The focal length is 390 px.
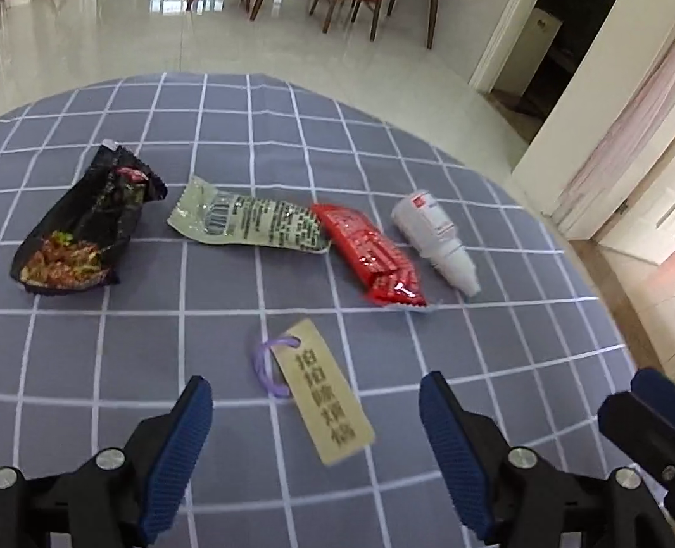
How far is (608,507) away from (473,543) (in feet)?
0.26

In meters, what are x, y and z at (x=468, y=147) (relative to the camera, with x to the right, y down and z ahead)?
(0.654, -0.626, 1.786)

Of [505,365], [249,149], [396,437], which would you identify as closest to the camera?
[396,437]

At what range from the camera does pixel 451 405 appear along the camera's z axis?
0.311ft

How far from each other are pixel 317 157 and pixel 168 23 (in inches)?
99.62

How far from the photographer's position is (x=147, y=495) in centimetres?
6.1

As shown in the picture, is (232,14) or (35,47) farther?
(232,14)

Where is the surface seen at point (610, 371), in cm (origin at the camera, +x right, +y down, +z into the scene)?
(16.6, 5.7, 18.8)

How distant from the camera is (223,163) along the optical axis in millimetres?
202

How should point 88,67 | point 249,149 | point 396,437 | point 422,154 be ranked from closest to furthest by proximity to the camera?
point 396,437 < point 249,149 < point 422,154 < point 88,67

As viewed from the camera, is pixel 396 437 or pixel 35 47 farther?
pixel 35 47

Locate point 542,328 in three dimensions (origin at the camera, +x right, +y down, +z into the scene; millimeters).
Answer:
(114, 30, 194)

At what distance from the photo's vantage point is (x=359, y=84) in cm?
188.2

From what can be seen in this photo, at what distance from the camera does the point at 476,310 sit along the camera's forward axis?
0.617 ft

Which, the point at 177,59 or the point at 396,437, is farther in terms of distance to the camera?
the point at 177,59

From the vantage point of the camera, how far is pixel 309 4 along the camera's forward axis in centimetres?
271.0

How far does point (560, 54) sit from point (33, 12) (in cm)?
416.1

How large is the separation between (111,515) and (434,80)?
8.626 ft

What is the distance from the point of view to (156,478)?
0.216 ft

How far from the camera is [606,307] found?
4.566 ft

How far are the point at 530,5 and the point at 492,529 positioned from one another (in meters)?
2.84

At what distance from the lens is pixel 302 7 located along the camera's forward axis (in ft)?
8.55

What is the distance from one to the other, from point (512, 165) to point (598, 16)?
4.644ft
